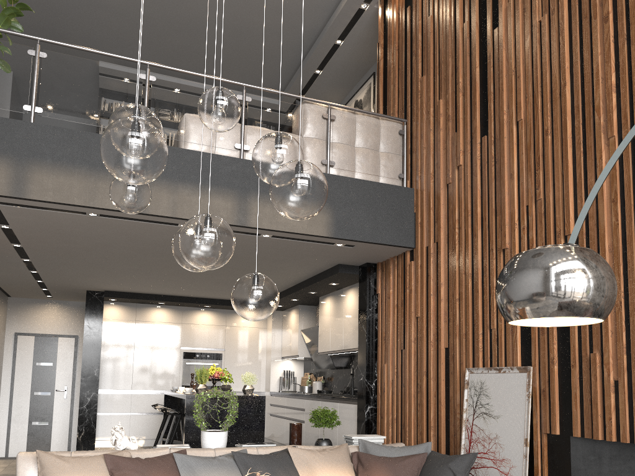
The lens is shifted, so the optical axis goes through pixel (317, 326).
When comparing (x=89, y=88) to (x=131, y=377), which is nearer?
(x=89, y=88)

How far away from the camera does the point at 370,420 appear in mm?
5838

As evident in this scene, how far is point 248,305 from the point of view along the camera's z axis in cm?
257

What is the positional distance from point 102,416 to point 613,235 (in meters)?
7.62

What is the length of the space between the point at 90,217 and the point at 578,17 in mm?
3916

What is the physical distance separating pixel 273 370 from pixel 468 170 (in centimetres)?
553

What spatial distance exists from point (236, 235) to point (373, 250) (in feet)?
4.55

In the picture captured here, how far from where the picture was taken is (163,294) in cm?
849

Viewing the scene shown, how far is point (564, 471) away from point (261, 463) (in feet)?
6.61

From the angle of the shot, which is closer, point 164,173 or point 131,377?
point 164,173

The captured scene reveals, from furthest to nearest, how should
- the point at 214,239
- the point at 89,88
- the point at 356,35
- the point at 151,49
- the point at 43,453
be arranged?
the point at 151,49, the point at 356,35, the point at 89,88, the point at 43,453, the point at 214,239

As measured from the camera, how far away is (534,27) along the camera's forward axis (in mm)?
3926

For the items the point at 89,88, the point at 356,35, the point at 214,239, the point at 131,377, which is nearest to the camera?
the point at 214,239

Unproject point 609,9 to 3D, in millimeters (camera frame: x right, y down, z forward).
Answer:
(1793, -1943, 3328)

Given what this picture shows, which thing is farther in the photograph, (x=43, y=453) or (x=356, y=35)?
(x=356, y=35)

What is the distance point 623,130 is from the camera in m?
3.20

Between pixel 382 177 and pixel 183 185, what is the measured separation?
1.98 m

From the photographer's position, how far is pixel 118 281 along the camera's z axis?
7443mm

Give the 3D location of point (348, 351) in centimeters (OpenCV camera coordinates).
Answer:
(39, 31, 681)

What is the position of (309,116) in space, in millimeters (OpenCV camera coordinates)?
(-73, -1973, 5109)

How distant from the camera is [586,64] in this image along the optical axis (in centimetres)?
348

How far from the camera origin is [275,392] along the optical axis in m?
8.91

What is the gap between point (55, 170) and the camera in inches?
164
